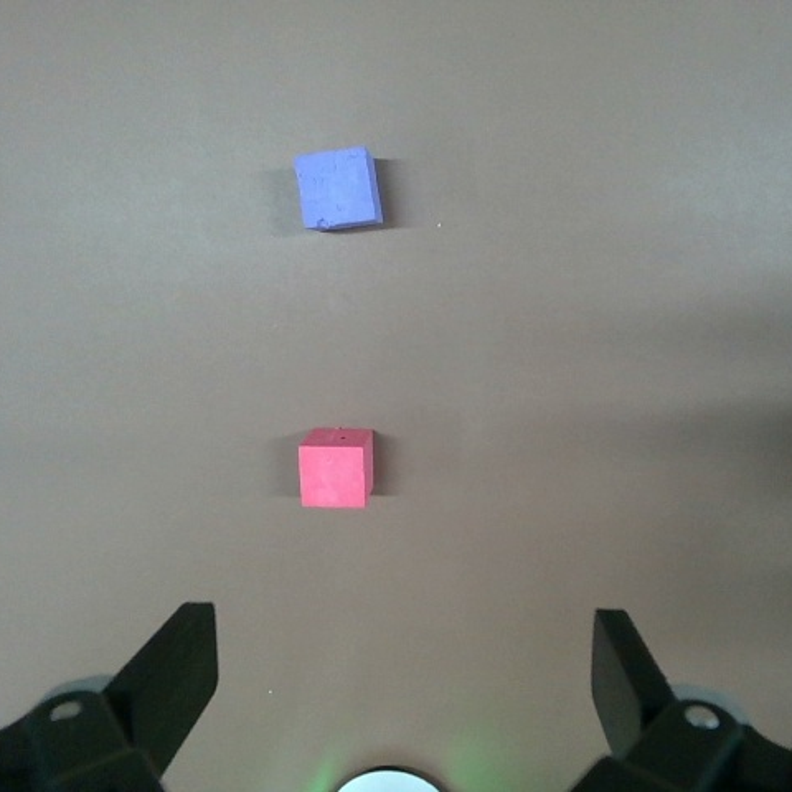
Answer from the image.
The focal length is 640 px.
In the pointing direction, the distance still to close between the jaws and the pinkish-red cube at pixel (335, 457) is 41.4 cm.
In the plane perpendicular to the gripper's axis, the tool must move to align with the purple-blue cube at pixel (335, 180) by 8.2 cm to the left and 21.4 cm up.
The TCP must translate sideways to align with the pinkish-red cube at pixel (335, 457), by 9.0 cm to the left.
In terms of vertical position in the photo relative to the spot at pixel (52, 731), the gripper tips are further up.
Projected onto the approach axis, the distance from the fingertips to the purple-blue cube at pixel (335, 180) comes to 38.4 cm.
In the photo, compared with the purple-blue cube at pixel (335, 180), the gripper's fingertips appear lower.
